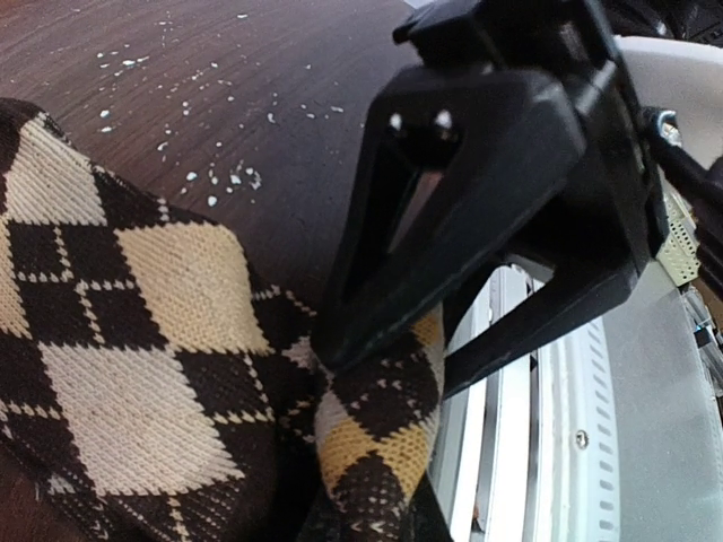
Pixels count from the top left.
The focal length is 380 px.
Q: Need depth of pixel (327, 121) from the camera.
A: ~18.1 centimetres
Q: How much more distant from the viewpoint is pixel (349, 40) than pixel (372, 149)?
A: ~15.7 centimetres
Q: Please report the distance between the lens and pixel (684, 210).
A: ~42.3 centimetres
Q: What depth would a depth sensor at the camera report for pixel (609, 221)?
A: ~8.5 centimetres
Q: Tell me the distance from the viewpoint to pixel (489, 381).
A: ~15.3 centimetres
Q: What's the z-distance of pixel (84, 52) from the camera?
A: ~11.8 centimetres
